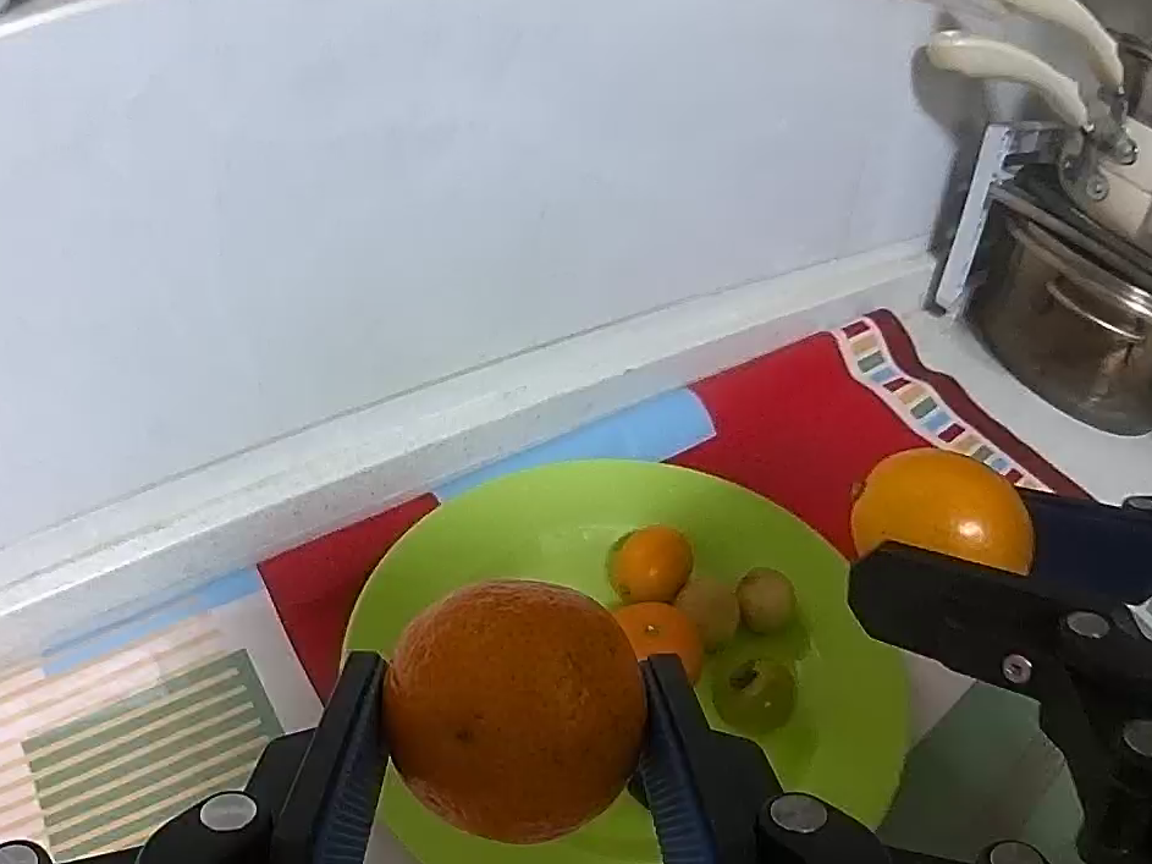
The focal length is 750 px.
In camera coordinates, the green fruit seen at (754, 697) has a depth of 0.250m.
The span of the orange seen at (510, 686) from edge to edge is 0.037m.
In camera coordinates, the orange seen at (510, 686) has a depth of 0.095m.
